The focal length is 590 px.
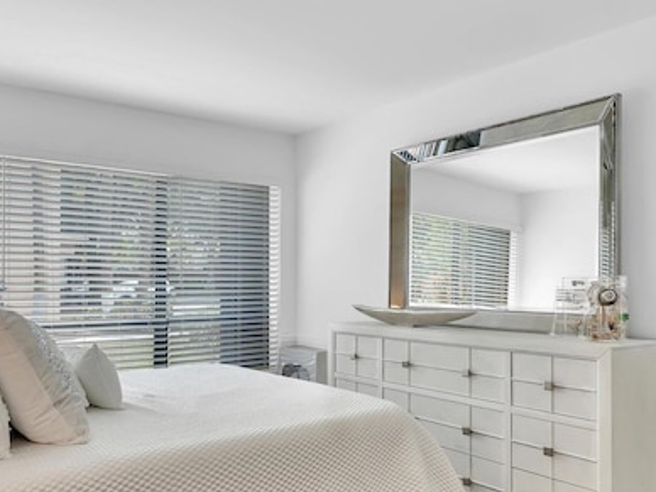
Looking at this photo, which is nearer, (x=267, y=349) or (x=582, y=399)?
(x=582, y=399)

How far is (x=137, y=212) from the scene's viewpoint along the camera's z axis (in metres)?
3.99

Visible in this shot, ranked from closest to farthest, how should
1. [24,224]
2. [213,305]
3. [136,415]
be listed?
[136,415] → [24,224] → [213,305]

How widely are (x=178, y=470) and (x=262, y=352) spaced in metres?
3.02

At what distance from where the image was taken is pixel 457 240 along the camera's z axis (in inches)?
139

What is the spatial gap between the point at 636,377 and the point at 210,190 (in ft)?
9.76

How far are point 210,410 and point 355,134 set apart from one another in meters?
2.60

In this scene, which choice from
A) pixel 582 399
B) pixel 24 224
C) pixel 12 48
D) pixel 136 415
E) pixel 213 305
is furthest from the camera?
pixel 213 305

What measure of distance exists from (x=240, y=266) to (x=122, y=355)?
114cm

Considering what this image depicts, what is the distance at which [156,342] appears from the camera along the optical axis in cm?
404

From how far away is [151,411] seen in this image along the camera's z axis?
83.8 inches

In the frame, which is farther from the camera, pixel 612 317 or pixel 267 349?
pixel 267 349

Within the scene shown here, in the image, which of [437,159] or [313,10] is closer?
[313,10]

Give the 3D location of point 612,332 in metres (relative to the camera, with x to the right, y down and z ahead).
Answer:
(1.20, 0.38, 2.66)

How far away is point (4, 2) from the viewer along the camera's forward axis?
96.2 inches

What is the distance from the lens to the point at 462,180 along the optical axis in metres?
3.55

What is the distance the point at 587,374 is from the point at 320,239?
95.4 inches

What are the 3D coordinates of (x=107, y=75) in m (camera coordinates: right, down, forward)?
(-1.25, -0.96, 3.33)

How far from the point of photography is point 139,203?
4.00 m

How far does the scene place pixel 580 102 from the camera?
3.05 meters

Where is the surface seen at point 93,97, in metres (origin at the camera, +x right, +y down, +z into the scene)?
(-1.48, -0.94, 3.69)

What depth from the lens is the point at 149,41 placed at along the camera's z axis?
2909 mm

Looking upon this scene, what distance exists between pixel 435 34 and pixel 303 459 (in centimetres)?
208
